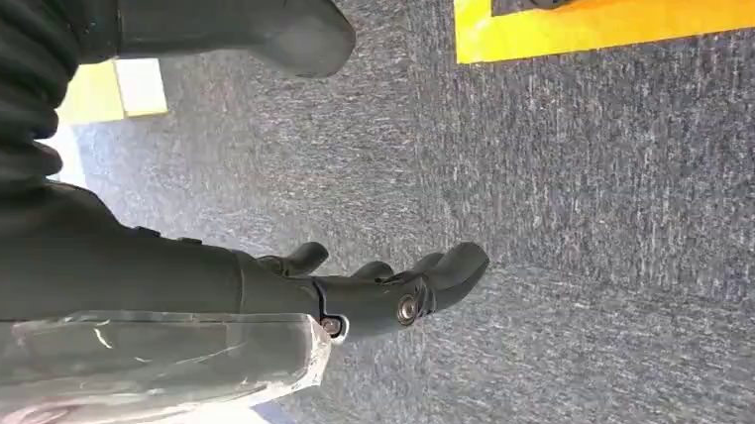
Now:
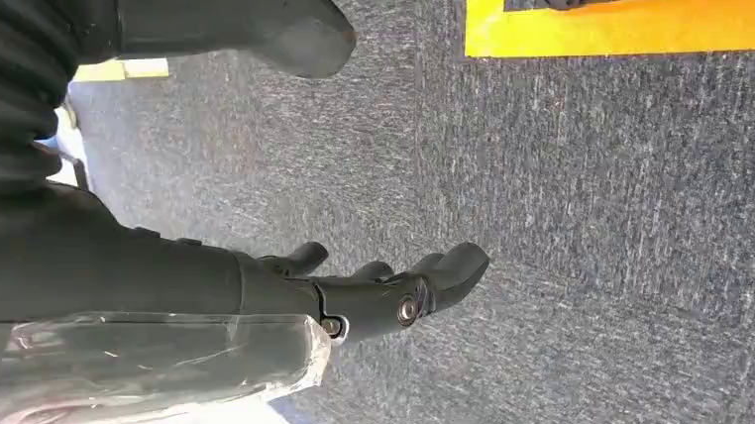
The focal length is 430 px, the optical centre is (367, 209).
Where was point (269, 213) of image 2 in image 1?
[275, 239]
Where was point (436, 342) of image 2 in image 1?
[453, 355]
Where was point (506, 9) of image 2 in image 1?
[494, 14]
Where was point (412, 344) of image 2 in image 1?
[429, 360]
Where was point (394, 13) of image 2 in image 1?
[384, 29]
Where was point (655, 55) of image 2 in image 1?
[646, 44]
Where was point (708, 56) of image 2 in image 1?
[700, 39]
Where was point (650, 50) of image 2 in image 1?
[641, 39]
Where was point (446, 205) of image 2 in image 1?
[451, 214]
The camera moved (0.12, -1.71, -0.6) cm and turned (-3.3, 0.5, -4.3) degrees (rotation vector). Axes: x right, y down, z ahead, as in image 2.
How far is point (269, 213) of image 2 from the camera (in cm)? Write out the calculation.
Same point in image 1: (275, 239)
Lens distortion: small
With the camera's turn undone = (275, 239) rotated by (3.3, -0.5, 4.3) degrees = (270, 207)
Shift in y = 207 − 213 = -6 px, too small to triangulate
Estimated depth ≈ 119.0 cm
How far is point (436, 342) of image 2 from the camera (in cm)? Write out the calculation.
Same point in image 1: (453, 355)
Lens distortion: small
With the camera's turn undone = (453, 355) rotated by (3.3, -0.5, 4.3) degrees = (438, 333)
Shift in y = 333 − 342 = -9 px, too small to triangulate
Estimated depth ≈ 85.5 cm
